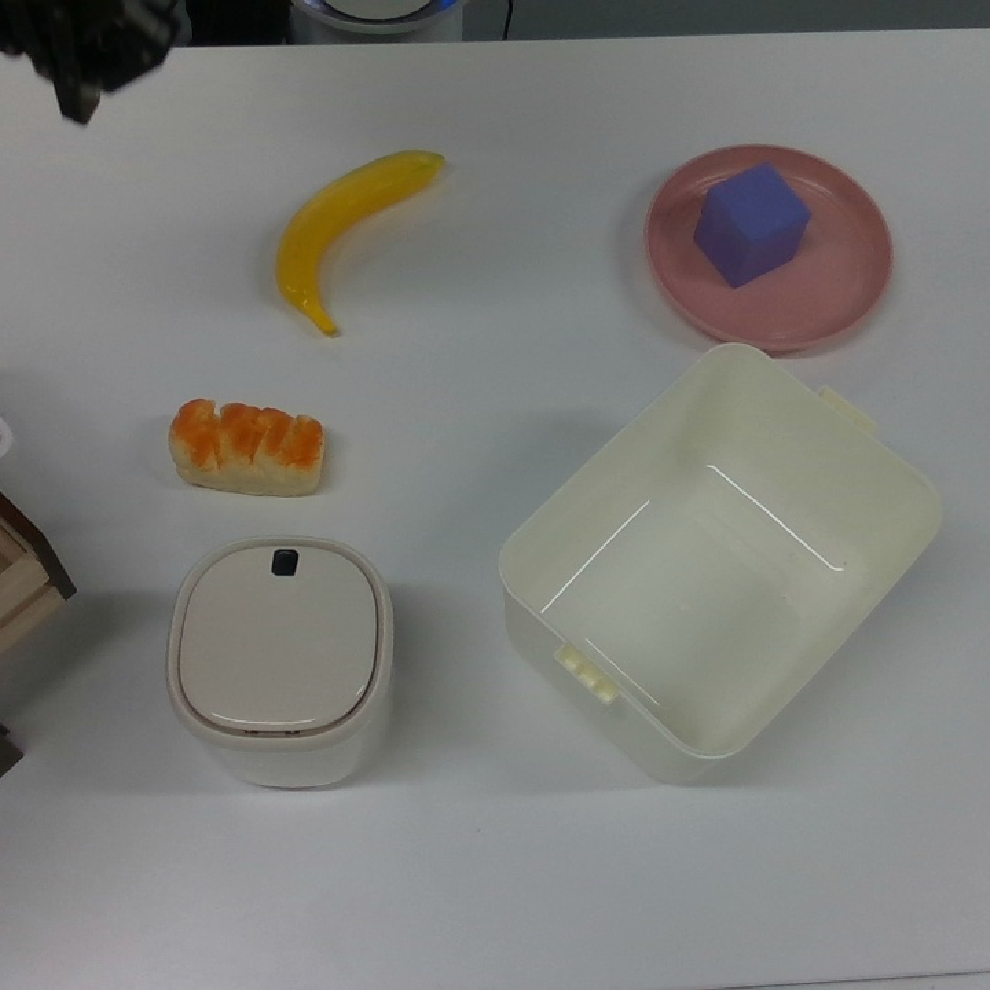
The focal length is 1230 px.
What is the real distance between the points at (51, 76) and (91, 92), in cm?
2.4
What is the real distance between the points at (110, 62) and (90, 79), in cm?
1.5
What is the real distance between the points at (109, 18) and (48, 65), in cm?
7.0
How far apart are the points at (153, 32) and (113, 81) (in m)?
0.04
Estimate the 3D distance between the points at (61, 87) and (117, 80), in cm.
5.0
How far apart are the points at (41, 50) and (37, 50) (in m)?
0.004
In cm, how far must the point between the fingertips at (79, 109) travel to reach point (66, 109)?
1.4
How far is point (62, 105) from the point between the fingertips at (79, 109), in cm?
1.9
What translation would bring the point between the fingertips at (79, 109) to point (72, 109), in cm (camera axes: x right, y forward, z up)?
0.2, -1.8, -0.6
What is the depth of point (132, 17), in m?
0.60
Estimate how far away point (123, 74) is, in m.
0.63
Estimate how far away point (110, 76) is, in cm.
63.3
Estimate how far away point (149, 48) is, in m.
0.61
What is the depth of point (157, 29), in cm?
61.3
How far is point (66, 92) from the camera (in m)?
0.66
